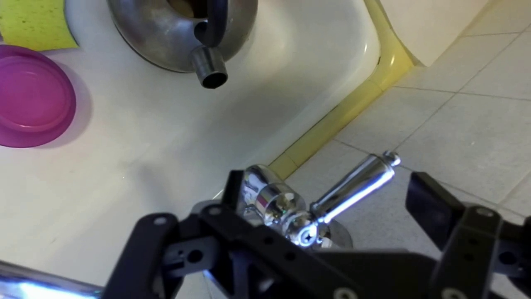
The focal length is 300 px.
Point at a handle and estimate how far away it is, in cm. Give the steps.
Pixel: (373, 172)
Edges: (313, 214), (397, 155)
Size in the image = √((397 - 313)² + (214 - 155)²) = 103 px
True size ≈ 6.3 cm
Depth = focal length × true size / size in the image = 300 × 6.3 / 103 = 18.3 cm
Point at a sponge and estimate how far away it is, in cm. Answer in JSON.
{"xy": [34, 27], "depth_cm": 36.7}
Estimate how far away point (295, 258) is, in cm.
8.4
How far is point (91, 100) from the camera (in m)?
0.424
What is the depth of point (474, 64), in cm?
34.8
